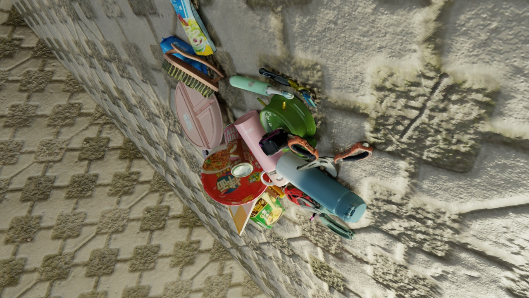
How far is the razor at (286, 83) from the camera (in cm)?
71.7
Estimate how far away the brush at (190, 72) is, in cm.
89.7
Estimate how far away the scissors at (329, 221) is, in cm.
94.7
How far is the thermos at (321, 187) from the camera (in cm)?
85.2
